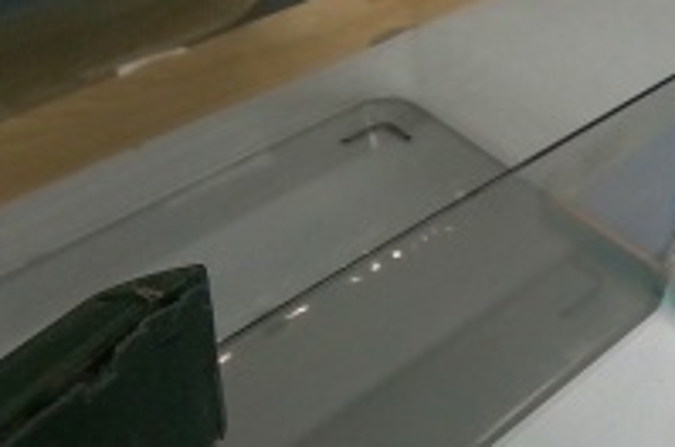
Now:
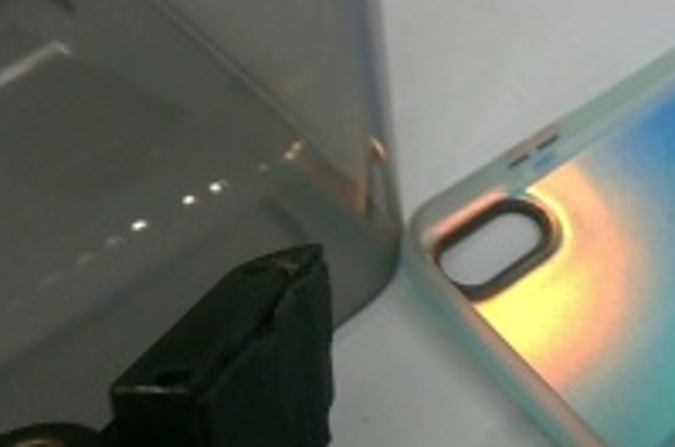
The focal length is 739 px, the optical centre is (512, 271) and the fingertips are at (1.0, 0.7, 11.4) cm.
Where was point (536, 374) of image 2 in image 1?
out of view
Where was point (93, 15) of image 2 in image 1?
[426, 144]
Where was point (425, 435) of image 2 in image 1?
out of view
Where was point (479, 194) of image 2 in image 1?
out of view
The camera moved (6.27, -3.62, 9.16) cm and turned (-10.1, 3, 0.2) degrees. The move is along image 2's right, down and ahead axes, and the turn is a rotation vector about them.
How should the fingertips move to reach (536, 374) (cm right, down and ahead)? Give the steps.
Same point in image 1: out of view, so can't triangulate
Estimated depth ≈ 14.9 cm
Right of the camera = (x - centre x) × depth / focal length = (536 - 512) × 14.9 / 739 = 0.5 cm
Down from the camera = (y - centre y) × depth / focal length = (374 - 271) × 14.9 / 739 = 2.1 cm
Offset = (right, down, depth) - fingertips = (0.5, 2.1, 14.9) - (1.0, 0.7, 11.4) = (-0.5, 1.4, 3.5) cm
Would the fingertips close on that exact spot? no
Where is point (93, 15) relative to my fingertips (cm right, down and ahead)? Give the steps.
Same point in image 1: (426, 144)
Lens distortion: small
Corrected for the turn = (426, 144) rotated by (10.1, -3, -0.2) degrees = (381, 3)
Shift in x = 381 - 93 = 288 px
Pixels from centre = 381 - 512 = -131 px
Depth = (focal length × move right - pixels from centre × move ahead) / shift = (739 × 6.27 - (-131) × 9.16) / 288 = (4633.53 - (-1199.96)) / 288 = 5833.49 / 288 = 20.3 cm
Right of the camera ≈ -11.7 cm
Down from the camera ≈ -7.1 cm
Offset = (right, down, depth) - fingertips = (-11.7, -7.1, 20.3) - (1.0, 0.7, 11.4) = (-12.7, -7.8, 8.9) cm
Would the fingertips close on that exact spot? no
